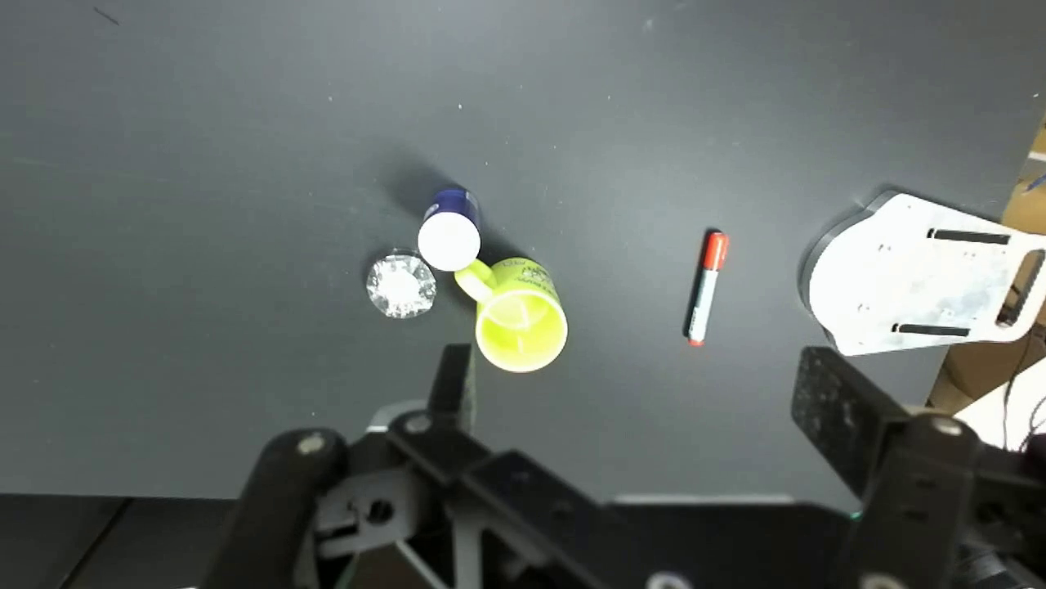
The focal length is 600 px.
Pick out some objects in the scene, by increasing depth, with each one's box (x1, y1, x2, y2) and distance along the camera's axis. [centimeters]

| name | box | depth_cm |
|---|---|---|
| blue and white bottle | [418, 187, 481, 272] | 51.7 |
| crumpled silver foil | [366, 251, 436, 319] | 62.1 |
| yellow mug | [454, 258, 567, 372] | 63.6 |
| red and white marker | [687, 232, 729, 346] | 63.9 |
| white metal plate | [801, 193, 1046, 355] | 66.5 |
| cardboard box | [929, 328, 1046, 413] | 84.4 |

